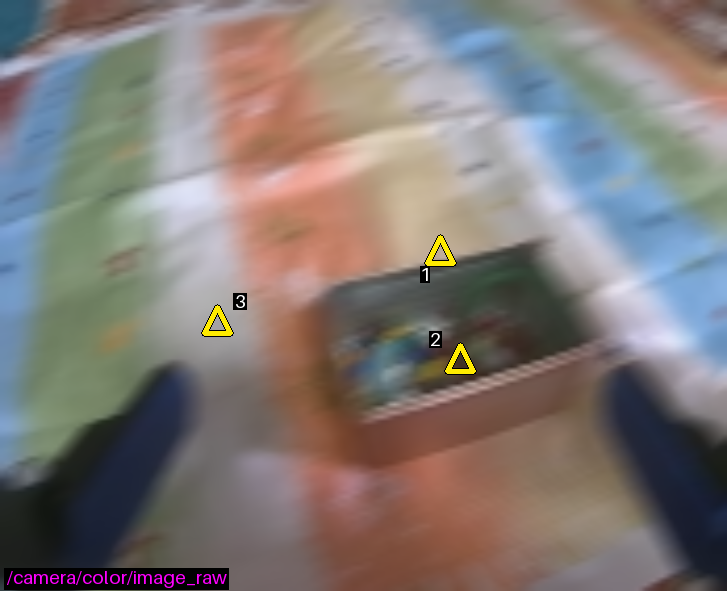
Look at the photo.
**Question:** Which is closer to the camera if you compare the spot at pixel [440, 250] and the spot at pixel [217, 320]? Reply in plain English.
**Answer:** I'd say the spot at pixel [217, 320].

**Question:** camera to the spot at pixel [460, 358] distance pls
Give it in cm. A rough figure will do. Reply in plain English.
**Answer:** About 33 cm.

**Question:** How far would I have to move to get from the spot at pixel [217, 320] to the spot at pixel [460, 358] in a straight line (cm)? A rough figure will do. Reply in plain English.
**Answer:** 17 cm

